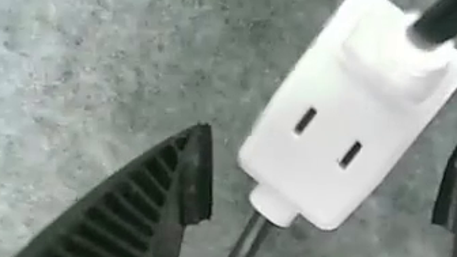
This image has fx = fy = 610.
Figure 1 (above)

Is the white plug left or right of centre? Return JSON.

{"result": "right"}

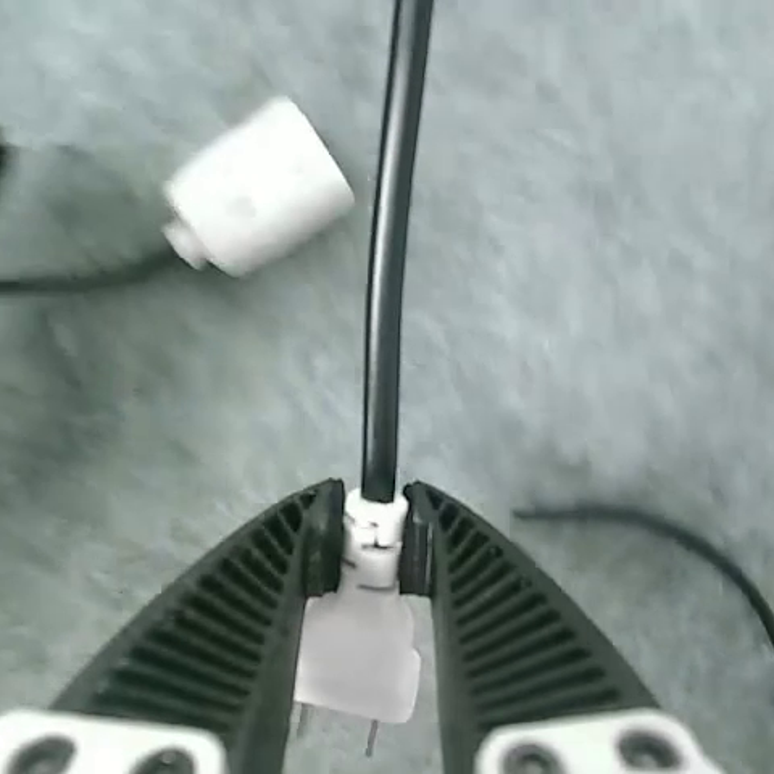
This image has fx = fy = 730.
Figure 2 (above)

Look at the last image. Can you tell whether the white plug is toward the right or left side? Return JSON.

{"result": "left"}

